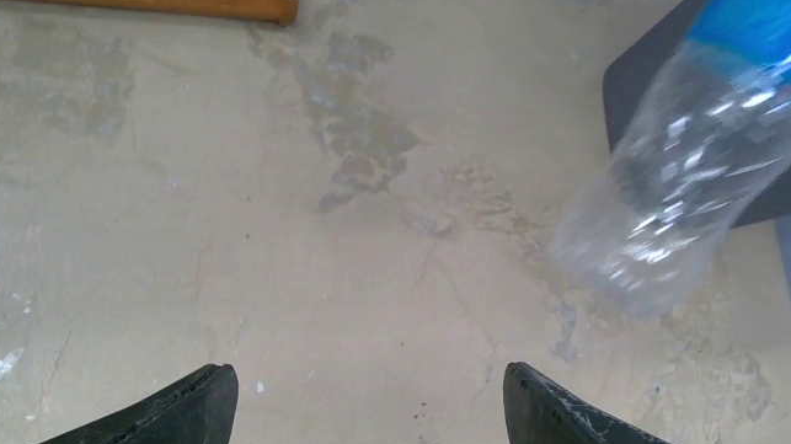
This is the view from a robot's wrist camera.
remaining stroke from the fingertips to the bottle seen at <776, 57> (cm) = 10.9
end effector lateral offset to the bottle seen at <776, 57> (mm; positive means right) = +147
